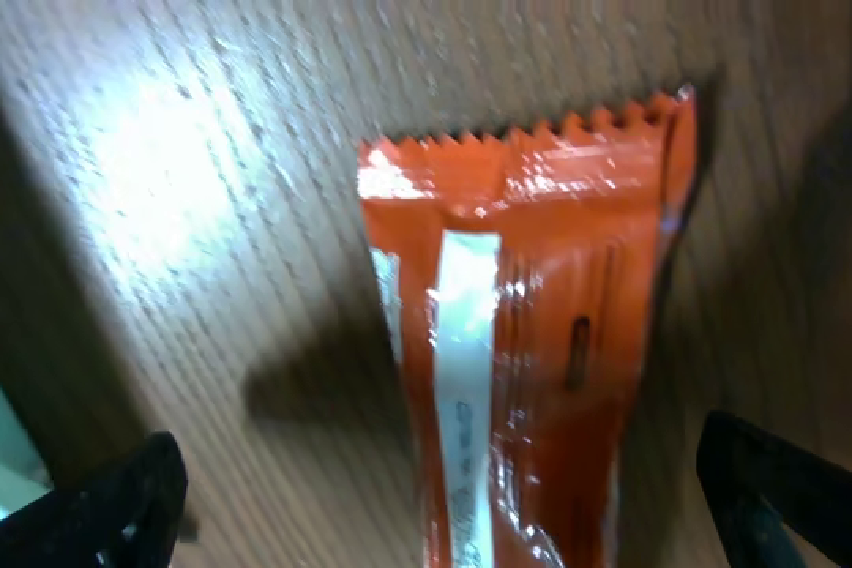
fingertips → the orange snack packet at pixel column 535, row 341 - 1.3 in
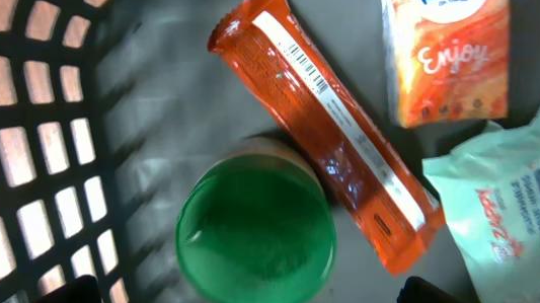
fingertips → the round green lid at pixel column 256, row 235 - 1.4 in
